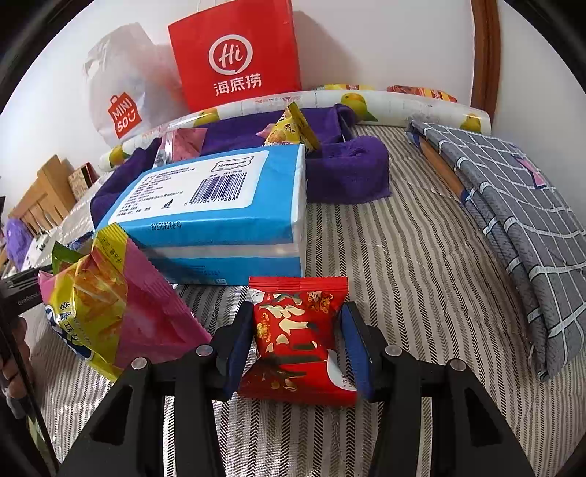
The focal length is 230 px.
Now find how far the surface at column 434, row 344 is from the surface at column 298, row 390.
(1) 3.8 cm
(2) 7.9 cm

(2) 7.9 cm

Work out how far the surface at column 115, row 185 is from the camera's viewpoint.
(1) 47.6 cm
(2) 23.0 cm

(2) 23.0 cm

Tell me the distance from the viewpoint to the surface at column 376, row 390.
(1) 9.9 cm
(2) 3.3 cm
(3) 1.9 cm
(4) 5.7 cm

(4) 5.7 cm

